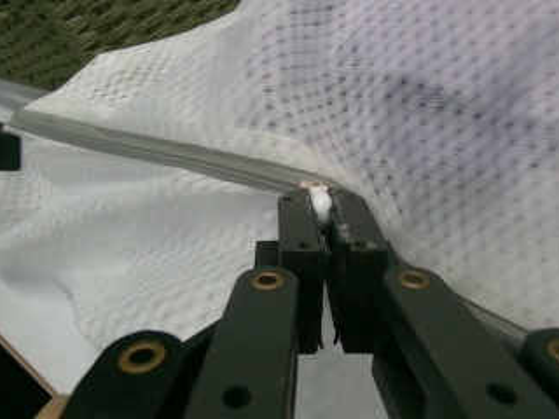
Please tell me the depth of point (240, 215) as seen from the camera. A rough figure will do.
It's roughly 15 cm from the lens.
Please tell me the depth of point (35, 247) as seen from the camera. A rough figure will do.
It's roughly 21 cm from the lens.
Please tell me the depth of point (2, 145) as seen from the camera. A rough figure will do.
It's roughly 22 cm from the lens.
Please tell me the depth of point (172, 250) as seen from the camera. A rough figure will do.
It's roughly 17 cm from the lens.
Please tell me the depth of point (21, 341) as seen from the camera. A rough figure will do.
It's roughly 19 cm from the lens.
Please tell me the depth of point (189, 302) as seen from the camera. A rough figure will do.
It's roughly 15 cm from the lens.
